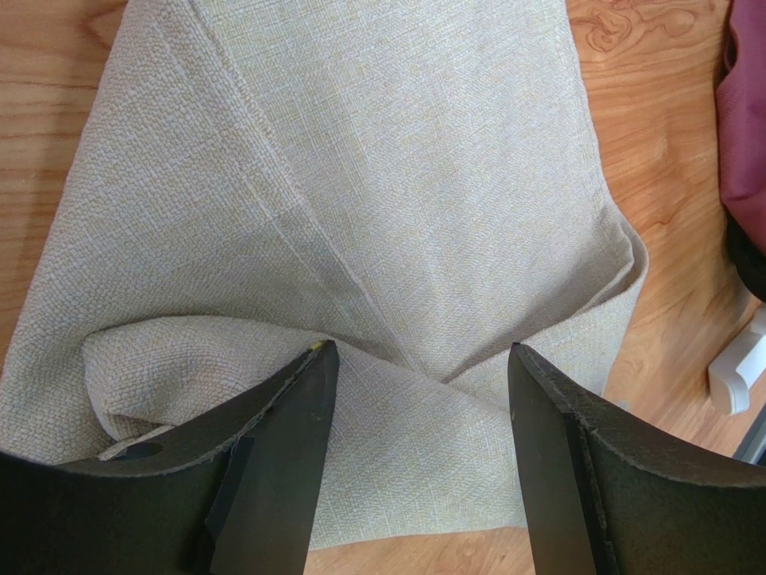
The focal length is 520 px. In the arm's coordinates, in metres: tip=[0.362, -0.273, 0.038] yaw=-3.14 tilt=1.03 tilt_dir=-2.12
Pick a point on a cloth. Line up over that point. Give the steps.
Cloth: at (336, 186)
Where the gripper would land: (367, 346)
Gap right in the picture ≈ -0.013 m
Gap up in the picture ≈ 0.050 m
Picture right, in the arm's axes = (cos(yaw), sin(yaw)) = (cos(-3.14), sin(-3.14)) = (-1.000, -0.002)
Picture up, in the arm's axes = (-sin(yaw), cos(yaw)) = (0.002, -1.000)
Move = gap right * picture right + gap up * picture up = -0.013 * (-1.000, -0.002) + 0.050 * (0.002, -1.000) = (0.013, -0.050) m
Goal = tip + move = (0.362, -0.273) + (0.013, -0.050) = (0.375, -0.323) m
Length of the move = sqrt(0.013^2 + (-0.050)^2) = 0.052 m
Lined up before moving (within 0.02 m)? 0.052 >= 0.02, so no
